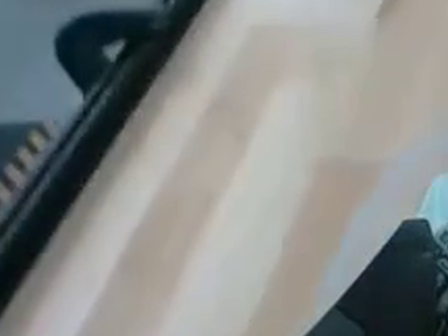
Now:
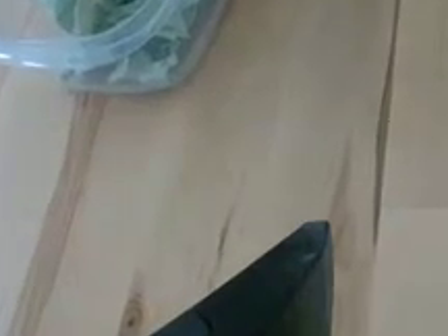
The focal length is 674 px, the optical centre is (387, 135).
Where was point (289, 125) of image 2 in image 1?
out of view
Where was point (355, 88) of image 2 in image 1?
out of view
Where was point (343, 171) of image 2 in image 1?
out of view
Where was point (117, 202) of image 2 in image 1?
out of view
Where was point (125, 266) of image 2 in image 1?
out of view
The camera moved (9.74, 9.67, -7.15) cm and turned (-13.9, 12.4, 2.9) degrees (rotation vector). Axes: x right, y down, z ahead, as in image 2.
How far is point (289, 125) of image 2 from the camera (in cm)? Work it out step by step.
Same point in image 1: out of view, so can't triangulate
Depth by eye ≈ 25.7 cm
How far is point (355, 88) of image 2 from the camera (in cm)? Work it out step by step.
Same point in image 1: out of view, so can't triangulate
Depth by eye ≈ 25.9 cm
